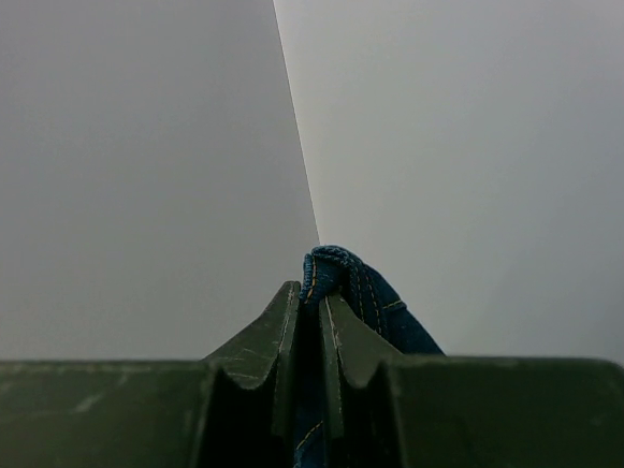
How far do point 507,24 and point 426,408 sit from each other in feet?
1.244

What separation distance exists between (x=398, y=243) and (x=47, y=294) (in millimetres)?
405

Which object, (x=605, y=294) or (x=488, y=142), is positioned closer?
(x=605, y=294)

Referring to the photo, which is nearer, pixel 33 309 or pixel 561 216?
pixel 561 216

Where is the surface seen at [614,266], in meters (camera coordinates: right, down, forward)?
(0.220, 0.024, 0.305)

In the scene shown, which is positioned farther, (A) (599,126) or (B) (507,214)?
(B) (507,214)

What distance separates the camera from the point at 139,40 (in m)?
0.511

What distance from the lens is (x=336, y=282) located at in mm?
131

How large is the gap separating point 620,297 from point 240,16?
0.547 meters

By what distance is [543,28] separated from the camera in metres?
0.309

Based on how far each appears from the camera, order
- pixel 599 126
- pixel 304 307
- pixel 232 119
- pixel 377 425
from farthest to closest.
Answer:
pixel 232 119, pixel 599 126, pixel 304 307, pixel 377 425

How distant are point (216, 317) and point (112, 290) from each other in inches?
5.34

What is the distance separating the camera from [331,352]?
0.277 feet

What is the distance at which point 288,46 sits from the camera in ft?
1.978

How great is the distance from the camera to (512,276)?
0.382m

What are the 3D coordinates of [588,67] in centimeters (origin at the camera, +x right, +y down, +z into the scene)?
(19.2, -11.6, 29.1)

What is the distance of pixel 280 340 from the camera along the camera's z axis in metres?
0.091

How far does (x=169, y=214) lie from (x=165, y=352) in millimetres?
176

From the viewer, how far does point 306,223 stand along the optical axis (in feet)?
2.108

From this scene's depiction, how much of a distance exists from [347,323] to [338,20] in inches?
18.98

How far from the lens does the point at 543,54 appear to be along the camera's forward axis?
31.4 centimetres

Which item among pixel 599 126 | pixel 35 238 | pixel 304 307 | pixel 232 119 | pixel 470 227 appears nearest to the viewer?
pixel 304 307

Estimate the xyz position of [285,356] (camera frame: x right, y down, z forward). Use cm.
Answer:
(-0.5, 2.4, 8.3)
